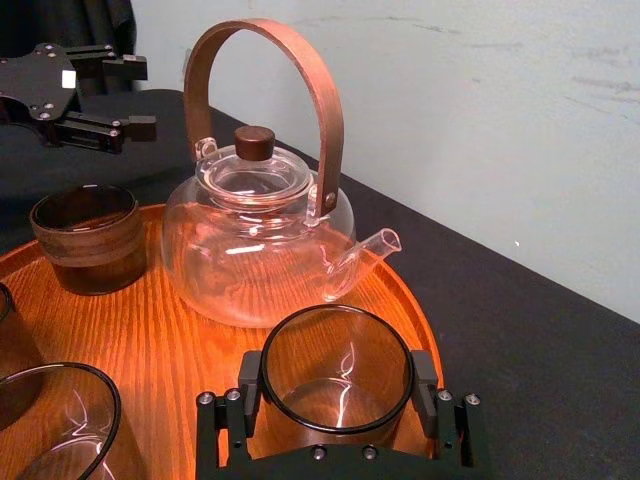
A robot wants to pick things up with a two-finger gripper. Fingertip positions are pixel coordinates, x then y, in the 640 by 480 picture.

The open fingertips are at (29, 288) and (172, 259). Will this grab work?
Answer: No

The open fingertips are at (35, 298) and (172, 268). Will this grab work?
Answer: No

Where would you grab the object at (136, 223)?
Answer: [[25, 255], [155, 226]]

